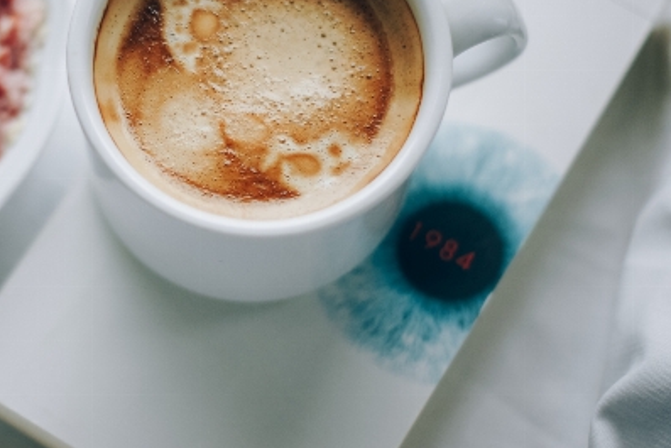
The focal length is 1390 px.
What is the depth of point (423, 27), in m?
0.296
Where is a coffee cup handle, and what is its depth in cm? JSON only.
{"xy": [482, 27], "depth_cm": 29.8}
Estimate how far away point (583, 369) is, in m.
0.369
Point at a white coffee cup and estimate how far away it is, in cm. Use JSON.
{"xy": [325, 232], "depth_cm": 28.7}
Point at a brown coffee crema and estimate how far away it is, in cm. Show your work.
Location: (257, 70)
Edge pixels: (95, 53), (420, 83)
Size in the image = sqrt((420 - 95)^2 + (83 - 53)^2) = 326 px
Physical size ≈ 7.3 cm
Distance = focal length * physical size / size in the image = 1390 * 7.3 / 326 = 31.1 cm
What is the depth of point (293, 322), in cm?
34.6
